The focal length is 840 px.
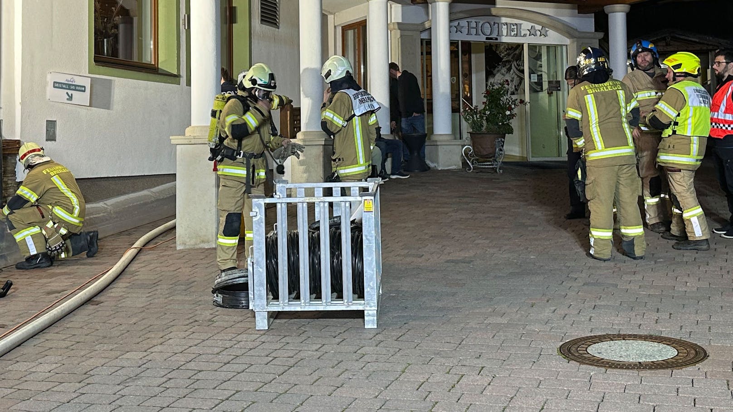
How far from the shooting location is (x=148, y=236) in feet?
32.4

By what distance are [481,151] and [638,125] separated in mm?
7913

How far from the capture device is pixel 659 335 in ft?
17.6

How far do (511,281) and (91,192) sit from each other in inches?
256

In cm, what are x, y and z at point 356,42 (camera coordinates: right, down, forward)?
(-22, -372, 1900)

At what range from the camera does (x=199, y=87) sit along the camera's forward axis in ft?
31.7

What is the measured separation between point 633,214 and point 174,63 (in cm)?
774

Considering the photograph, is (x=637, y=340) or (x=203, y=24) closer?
(x=637, y=340)

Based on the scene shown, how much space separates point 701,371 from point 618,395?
0.65 meters

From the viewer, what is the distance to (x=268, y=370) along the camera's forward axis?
15.9 feet

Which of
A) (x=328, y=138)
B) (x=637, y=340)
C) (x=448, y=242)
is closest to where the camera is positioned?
(x=637, y=340)

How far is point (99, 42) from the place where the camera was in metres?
11.6

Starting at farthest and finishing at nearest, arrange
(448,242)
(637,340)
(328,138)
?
1. (328,138)
2. (448,242)
3. (637,340)

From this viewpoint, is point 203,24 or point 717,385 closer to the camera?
point 717,385

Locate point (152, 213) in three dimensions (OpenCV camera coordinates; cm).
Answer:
(-311, 11, 1217)

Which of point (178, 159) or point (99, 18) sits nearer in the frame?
point (178, 159)

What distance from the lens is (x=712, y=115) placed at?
30.8ft

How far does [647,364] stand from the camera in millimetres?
4691

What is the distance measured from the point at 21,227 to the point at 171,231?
6.76ft

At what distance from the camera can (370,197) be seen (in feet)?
18.9

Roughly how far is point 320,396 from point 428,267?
3707mm

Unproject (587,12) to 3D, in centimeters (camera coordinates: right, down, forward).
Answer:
(539, -472, 2036)

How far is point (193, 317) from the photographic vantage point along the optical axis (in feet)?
20.6
